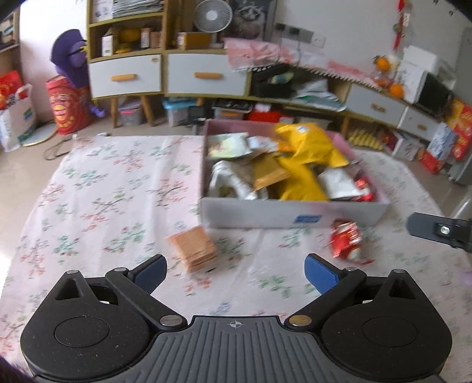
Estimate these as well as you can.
Would the fan lead if the orange-brown packet at (196, 249) and the fan got reeled in toward the camera together?
(1) yes
(2) no
=> (2)
Does reaching the fan with the camera take a longer move than reaching the orange-brown packet at (196, 249)?
(1) yes
(2) no
=> (1)
